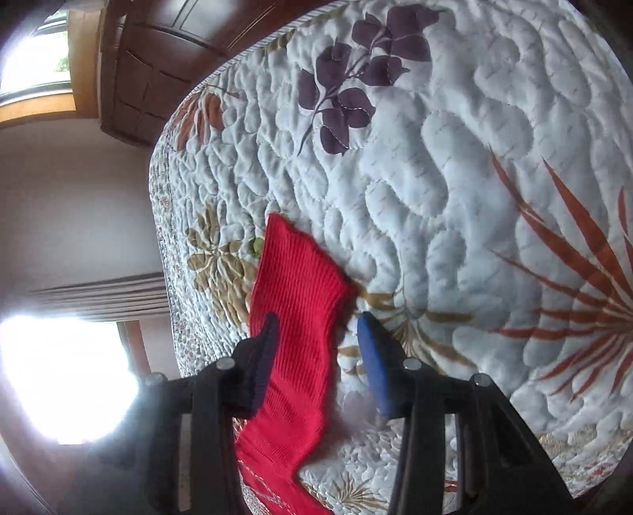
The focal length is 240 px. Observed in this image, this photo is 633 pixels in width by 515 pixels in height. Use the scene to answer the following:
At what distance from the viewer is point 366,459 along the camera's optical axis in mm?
210

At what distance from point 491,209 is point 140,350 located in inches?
91.60

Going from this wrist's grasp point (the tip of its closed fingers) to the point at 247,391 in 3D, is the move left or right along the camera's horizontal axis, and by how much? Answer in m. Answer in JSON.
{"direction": "left", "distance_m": 0.023}

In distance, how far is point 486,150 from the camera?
0.214 feet

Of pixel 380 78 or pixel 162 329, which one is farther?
pixel 162 329

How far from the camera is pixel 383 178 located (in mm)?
102

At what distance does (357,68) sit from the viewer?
9.2 centimetres

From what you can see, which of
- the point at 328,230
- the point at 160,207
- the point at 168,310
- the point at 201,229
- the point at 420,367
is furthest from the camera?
the point at 168,310

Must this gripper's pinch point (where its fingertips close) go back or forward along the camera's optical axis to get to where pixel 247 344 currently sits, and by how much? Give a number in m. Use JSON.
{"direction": "back", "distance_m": 0.041}

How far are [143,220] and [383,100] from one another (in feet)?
6.559

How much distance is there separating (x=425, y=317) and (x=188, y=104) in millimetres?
319

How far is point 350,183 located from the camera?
11.7 centimetres

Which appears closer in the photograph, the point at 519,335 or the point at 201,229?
the point at 519,335

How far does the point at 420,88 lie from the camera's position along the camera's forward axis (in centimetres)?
7.5

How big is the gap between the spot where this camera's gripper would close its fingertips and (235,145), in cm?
15.6

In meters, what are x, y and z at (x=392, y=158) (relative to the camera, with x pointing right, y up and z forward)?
(0.032, 0.044, 0.096)

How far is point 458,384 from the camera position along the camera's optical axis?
0.062 meters

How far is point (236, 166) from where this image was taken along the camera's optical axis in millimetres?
186

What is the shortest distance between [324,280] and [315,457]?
297mm

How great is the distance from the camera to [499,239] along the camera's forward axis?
0.237 ft

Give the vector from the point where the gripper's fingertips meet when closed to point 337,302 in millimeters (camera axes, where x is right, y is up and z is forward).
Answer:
(10, 11, 12)

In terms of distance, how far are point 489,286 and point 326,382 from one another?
5.60 inches

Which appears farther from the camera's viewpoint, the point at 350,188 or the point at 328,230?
the point at 328,230

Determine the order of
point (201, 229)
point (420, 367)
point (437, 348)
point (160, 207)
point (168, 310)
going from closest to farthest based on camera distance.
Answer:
point (420, 367), point (437, 348), point (201, 229), point (160, 207), point (168, 310)

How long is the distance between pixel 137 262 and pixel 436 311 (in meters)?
1.981

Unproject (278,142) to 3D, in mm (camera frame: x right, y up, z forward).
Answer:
(-27, 79, 149)

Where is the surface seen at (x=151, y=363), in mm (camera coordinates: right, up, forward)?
(-1485, -924, 1621)
